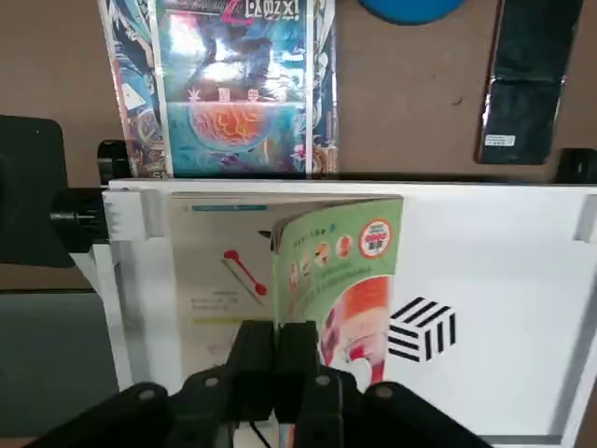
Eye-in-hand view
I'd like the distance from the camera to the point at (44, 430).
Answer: 0.47 m
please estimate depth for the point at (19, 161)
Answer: 0.37 m
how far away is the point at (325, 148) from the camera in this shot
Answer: 0.37 m
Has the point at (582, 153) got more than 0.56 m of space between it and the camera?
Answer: No
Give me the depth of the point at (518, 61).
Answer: 0.35 m
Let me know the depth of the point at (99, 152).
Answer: 0.34 m
